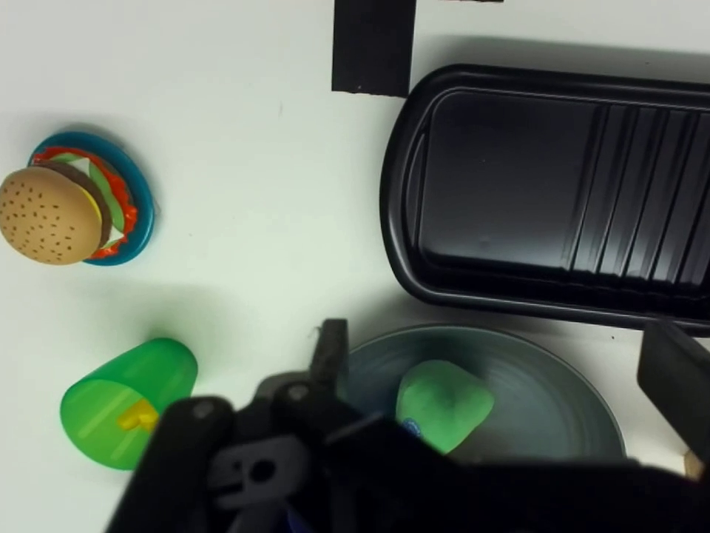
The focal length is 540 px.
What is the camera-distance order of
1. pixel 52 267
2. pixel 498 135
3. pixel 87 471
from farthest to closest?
pixel 87 471 → pixel 52 267 → pixel 498 135

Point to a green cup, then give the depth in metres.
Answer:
(126, 406), 0.430 metres

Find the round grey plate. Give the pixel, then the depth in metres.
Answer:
(548,403), 0.401 metres

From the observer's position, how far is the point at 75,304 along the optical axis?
0.456 metres

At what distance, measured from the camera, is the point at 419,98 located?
0.316 meters

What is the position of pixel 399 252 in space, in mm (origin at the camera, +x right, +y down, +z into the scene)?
(29, -9, 353)

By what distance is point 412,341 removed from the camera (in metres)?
0.395

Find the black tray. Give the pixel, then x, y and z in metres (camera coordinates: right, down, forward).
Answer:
(503, 178), at (0.097, -0.058, 0.349)

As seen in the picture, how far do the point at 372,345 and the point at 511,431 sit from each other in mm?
141

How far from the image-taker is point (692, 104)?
292 millimetres

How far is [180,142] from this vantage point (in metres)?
0.385

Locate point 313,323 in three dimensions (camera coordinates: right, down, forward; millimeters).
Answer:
(-31, 45, 424)

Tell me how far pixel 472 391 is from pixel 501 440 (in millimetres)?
94

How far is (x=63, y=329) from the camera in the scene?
46.8 centimetres

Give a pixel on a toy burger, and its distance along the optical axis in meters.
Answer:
(59, 207), 0.351 meters

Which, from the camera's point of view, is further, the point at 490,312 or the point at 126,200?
the point at 126,200

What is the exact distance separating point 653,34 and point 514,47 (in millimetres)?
79

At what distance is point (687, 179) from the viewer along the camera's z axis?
12.85 inches

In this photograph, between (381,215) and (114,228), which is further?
(114,228)

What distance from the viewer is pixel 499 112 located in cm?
33.3

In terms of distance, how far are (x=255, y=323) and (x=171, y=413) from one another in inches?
12.86
